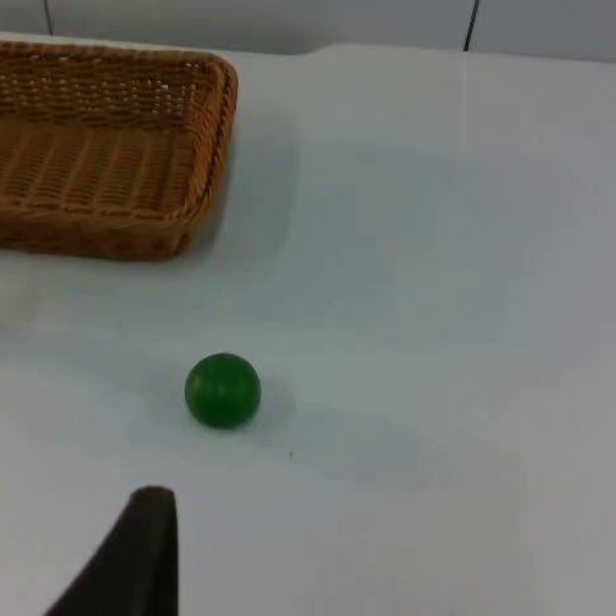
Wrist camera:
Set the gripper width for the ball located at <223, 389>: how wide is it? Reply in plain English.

The real width of the ball located at <223, 389> is roughly 43 millimetres.

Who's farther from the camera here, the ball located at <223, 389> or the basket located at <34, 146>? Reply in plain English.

Between the ball located at <223, 389> and the basket located at <34, 146>, the greater distance from the camera belongs to the basket.

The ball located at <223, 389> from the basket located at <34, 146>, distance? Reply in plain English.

The ball located at <223, 389> and the basket located at <34, 146> sit about 301 millimetres from each other.

